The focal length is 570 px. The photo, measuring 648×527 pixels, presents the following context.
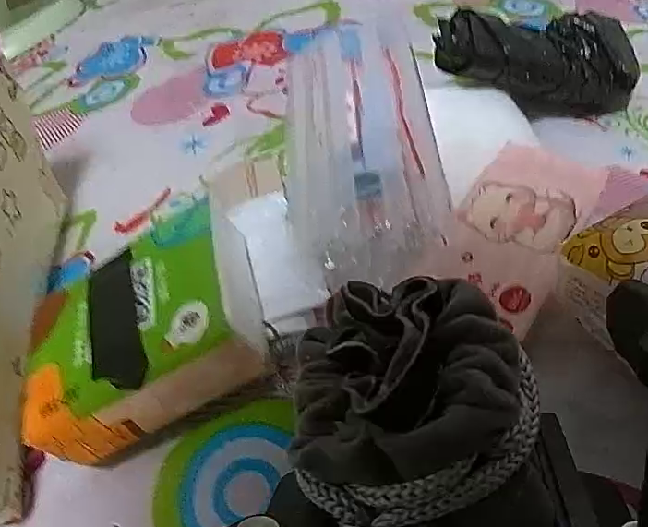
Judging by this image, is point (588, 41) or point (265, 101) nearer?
point (588, 41)

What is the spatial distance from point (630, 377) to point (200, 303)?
114mm

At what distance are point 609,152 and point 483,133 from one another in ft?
0.20

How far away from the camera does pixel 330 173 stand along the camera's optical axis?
170 mm

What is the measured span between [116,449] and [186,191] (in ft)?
0.41

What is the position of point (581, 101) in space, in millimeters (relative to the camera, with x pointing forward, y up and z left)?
(219, 71, -108)

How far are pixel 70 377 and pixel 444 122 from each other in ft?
0.49

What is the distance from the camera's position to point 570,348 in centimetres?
14.7

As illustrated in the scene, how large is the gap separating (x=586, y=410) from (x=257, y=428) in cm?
8.8

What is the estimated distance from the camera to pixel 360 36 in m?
0.20

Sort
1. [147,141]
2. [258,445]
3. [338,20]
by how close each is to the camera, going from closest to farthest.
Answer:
1. [258,445]
2. [147,141]
3. [338,20]

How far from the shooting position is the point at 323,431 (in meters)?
0.08

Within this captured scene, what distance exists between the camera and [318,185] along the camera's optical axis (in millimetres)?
170

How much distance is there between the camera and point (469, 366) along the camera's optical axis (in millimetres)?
80

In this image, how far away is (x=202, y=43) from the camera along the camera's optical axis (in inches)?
14.40

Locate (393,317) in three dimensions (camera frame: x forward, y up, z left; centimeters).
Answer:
(8.7, -0.8, -1.1)

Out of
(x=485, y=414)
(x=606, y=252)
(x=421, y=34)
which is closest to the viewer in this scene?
(x=485, y=414)

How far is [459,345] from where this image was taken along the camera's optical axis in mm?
83

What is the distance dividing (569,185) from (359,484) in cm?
13.2

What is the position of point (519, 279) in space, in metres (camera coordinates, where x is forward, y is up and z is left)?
(0.153, -0.004, -0.054)

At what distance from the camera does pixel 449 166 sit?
188mm

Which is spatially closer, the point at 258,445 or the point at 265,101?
the point at 258,445

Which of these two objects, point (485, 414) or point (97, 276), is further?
point (97, 276)
